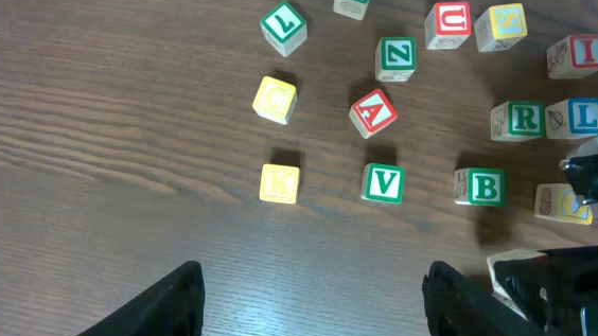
depth separation point <586, 304> to point <70, 45>	18.8 cm.
point <35, 183> camera distance	32.7 cm.
est. distance point <586, 304> to point <264, 15>	31.9 cm.
